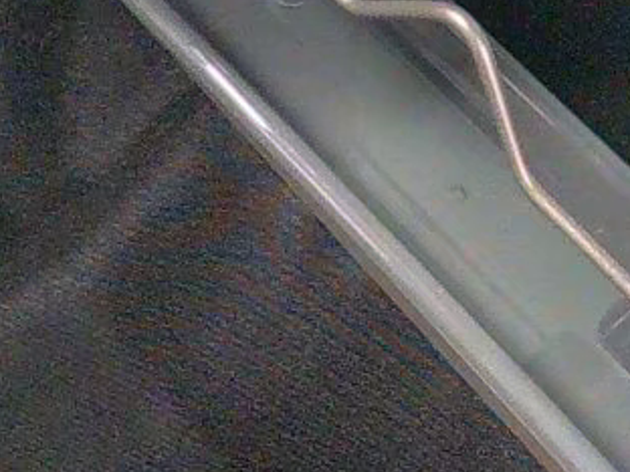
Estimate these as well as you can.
1. Is distance camera to the spot at pixel [374, 343] smaller than 20 in?
yes
2. How far is the spot at pixel [51, 329] from where the picture was taken?
The spot at pixel [51, 329] sits about 7.7 in away.
3. If you stretched a string from the spot at pixel [374, 343] straight to the spot at pixel [515, 11], how long would it be?
About 4.5 in.
4. Next: the spot at pixel [515, 11] or the spot at pixel [245, 299], which is closer to the camera?
I'd say the spot at pixel [245, 299].
